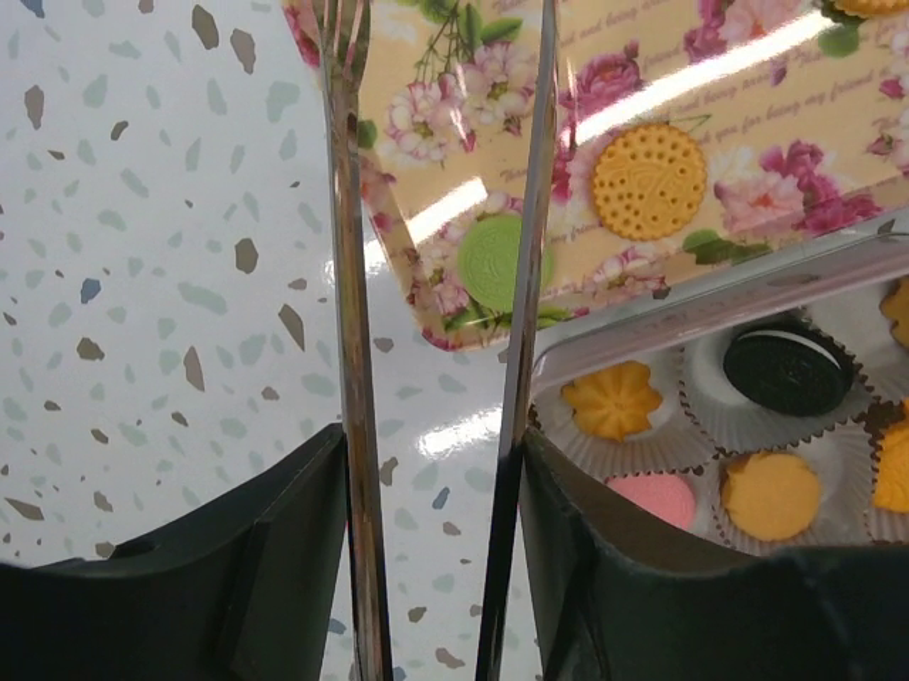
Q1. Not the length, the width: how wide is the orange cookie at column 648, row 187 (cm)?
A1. Just about 4.6 cm.

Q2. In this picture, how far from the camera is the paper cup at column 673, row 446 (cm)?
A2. 24.6 cm.

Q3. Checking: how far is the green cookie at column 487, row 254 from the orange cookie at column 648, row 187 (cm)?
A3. Estimated: 7.5 cm.

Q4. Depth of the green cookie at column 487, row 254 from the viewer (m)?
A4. The green cookie at column 487, row 254 sits about 0.259 m away.

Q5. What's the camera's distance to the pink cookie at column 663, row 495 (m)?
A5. 0.264 m, roughly.

